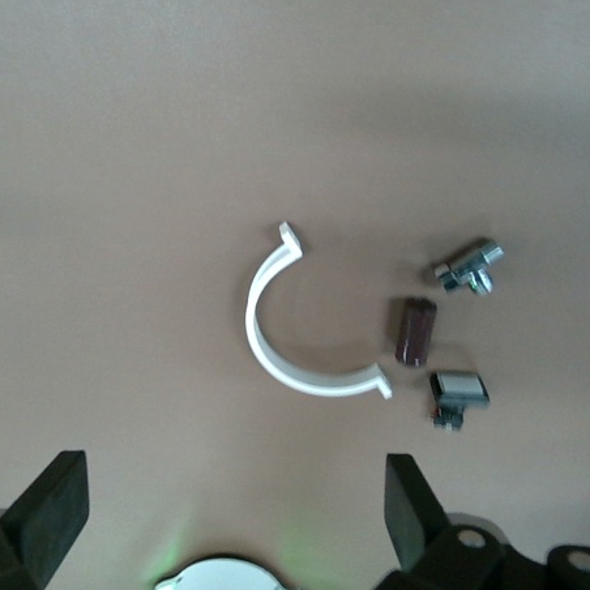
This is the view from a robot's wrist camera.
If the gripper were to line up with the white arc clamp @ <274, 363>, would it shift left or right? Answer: right
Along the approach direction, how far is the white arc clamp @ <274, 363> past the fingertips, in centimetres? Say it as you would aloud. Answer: thirty-three centimetres
